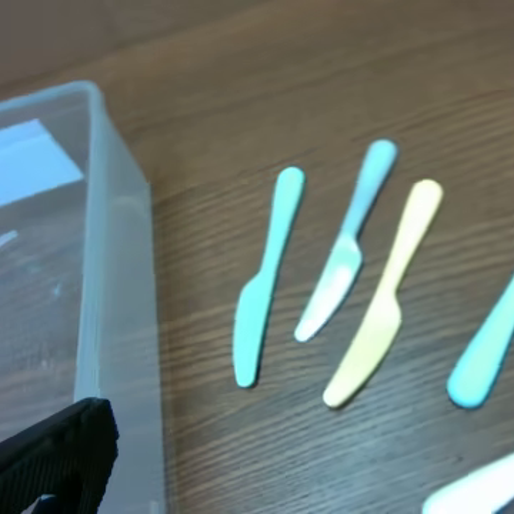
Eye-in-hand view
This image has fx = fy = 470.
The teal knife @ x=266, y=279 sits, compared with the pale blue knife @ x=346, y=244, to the left in the photo.
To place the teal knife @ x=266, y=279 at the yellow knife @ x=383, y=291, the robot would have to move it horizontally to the right in the image.
